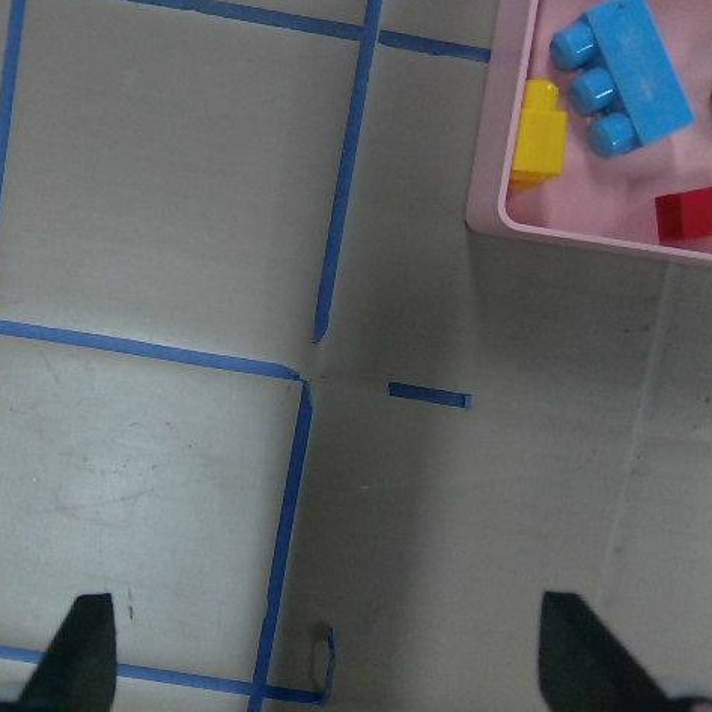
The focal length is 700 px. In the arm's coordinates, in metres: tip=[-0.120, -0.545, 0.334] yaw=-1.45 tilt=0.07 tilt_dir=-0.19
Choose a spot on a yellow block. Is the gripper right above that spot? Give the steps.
Yellow block: at (542, 125)
Spot straight below the gripper: (289, 412)
Offset right in the image ≈ 0.155 m
Offset up in the image ≈ 0.180 m
Image right, in the arm's axes = (cos(yaw), sin(yaw)) = (cos(-1.45), sin(-1.45)) = (0.121, -0.993)
Image up, in the arm's axes = (-sin(yaw), cos(yaw)) = (0.993, 0.121)
Move = offset right × image right + offset up × image up = 0.155 × (0.121, -0.993) + 0.180 × (0.993, 0.121) = (0.197, -0.132) m
Goal = tip + move = (-0.120, -0.545) + (0.197, -0.132) = (0.077, -0.677) m
Length of the move = √(0.197² + (-0.132)²) = 0.237 m
Lined up (within 0.02 m)? 0.237 ≥ 0.02, so no
